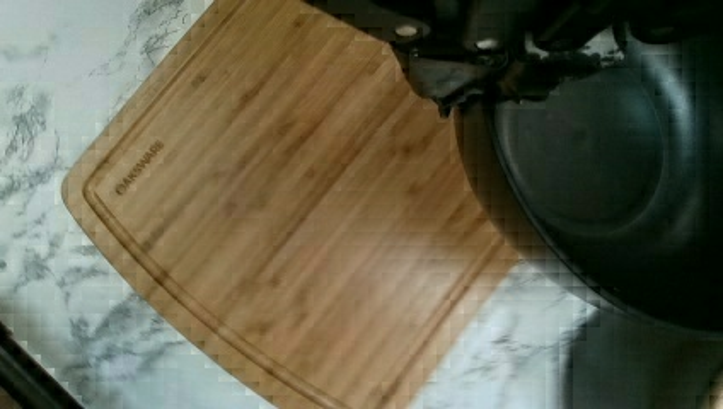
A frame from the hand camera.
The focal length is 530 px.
| sensor-to-pixel (2, 50) distance (millimeters) | 430 |
| lens-to-pixel (188, 113) distance (millimeters) | 397 |
| pixel (451, 210) range from camera (millimeters) | 384 |
| pixel (140, 324) z distance from camera (millimeters) | 395 |
| Euclidean distance pixel (162, 304) to pixel (188, 113) (millimeters) | 142 |
